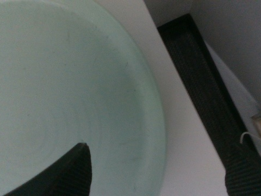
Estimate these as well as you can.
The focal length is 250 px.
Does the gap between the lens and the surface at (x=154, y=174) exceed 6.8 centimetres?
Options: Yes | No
Yes
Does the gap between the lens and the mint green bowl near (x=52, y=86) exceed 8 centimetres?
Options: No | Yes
Yes
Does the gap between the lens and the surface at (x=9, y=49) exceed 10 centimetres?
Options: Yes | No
Yes
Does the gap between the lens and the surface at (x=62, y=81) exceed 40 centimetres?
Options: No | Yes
No
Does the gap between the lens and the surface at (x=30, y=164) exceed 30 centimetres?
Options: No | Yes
No
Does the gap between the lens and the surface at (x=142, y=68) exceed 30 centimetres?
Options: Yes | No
No
